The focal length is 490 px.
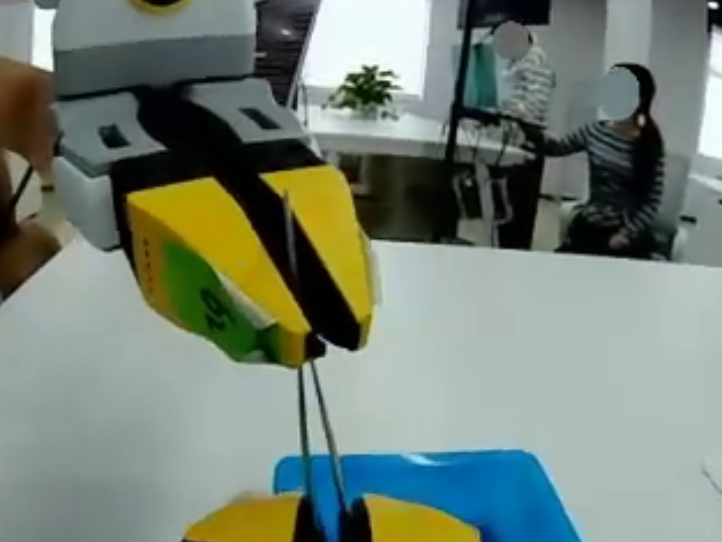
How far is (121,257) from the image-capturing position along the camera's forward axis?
0.517 m

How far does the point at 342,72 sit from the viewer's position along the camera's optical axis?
3.983 meters

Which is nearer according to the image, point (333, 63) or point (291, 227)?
point (291, 227)

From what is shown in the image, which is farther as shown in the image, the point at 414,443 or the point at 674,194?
the point at 674,194

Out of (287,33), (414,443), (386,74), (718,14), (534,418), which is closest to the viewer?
(414,443)

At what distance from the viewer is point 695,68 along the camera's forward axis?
3134 millimetres

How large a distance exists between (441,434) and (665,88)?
4.091 m

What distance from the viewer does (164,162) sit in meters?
0.109

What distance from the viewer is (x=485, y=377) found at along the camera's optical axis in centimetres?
36.9

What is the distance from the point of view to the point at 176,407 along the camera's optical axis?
0.293 m

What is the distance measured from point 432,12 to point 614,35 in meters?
1.640

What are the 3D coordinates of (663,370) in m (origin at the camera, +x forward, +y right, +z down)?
(0.395, 0.291, 0.093)

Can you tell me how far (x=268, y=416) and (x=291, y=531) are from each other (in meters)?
0.224

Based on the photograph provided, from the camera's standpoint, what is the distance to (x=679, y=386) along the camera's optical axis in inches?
14.44

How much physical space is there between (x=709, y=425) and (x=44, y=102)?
1.644 ft

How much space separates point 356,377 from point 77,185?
0.272m

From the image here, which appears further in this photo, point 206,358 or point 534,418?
point 206,358

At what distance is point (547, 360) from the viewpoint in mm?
397

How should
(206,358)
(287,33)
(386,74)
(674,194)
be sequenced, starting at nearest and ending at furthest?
(206,358), (287,33), (674,194), (386,74)

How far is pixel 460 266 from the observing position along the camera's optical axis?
0.600m

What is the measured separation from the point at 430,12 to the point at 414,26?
0.671 ft

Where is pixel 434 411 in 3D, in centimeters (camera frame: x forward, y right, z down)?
(32.3, 5.1, 9.7)

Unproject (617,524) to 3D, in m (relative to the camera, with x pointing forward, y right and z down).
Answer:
(0.226, 0.151, 0.146)
